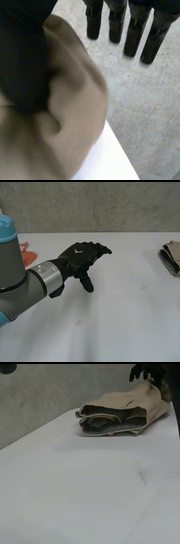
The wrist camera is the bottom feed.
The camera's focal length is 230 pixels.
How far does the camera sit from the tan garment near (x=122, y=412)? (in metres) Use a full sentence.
The estimated depth of the tan garment near (x=122, y=412) from the camera is 0.585 meters.
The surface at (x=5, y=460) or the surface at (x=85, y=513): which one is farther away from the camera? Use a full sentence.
When the surface at (x=5, y=460) and the surface at (x=85, y=513) are compared by camera distance, the farther is the surface at (x=5, y=460).
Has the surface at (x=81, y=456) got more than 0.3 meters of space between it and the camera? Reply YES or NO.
YES
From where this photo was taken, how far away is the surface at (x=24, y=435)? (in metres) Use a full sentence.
The distance from the camera to the surface at (x=24, y=435) is 0.815 meters.
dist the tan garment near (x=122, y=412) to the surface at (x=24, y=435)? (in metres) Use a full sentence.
The straight-line distance between the tan garment near (x=122, y=412) and the surface at (x=24, y=435) is 0.392 meters.
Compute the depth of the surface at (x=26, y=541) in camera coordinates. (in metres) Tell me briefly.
The surface at (x=26, y=541) is at a depth of 0.331 meters.
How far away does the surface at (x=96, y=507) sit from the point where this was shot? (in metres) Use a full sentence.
In this image, the depth of the surface at (x=96, y=507) is roughly 0.364 meters.
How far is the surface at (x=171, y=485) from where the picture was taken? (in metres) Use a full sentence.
The distance between the lens and the surface at (x=171, y=485) is 0.373 meters.
